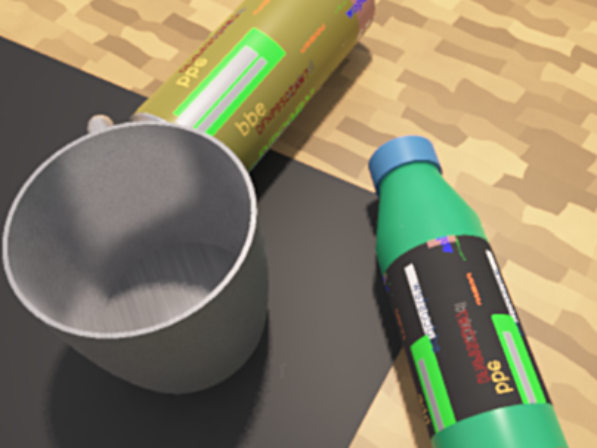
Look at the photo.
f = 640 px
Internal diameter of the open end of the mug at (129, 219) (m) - 0.08 m
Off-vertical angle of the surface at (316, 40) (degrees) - 32°
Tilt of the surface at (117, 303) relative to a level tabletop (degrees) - 0°
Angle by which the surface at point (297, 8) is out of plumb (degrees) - 67°
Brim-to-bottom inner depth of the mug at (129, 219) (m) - 0.07 m
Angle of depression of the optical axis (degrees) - 57°
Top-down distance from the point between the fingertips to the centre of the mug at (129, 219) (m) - 0.12 m
